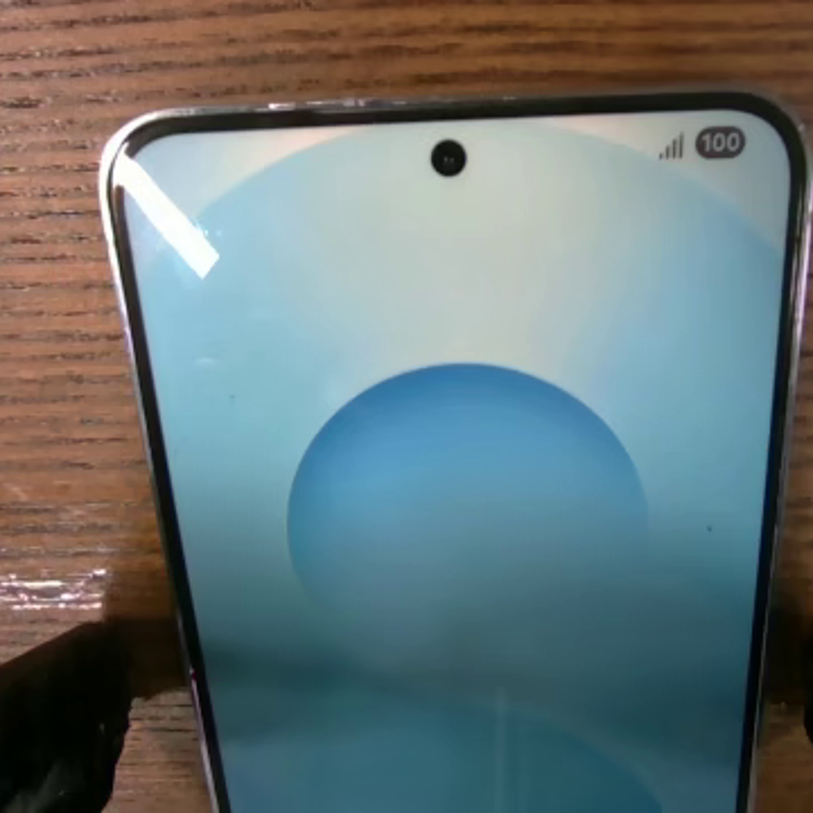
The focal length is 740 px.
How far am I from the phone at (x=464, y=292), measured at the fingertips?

5.0 cm from the fingertips.

